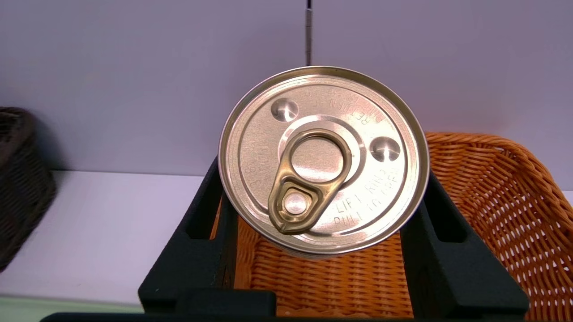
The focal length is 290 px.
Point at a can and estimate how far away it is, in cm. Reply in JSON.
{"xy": [325, 157], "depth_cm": 9.4}
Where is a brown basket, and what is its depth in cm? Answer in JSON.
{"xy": [506, 195], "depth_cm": 27.2}
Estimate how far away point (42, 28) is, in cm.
24.8
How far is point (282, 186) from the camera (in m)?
0.09
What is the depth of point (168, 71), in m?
0.27
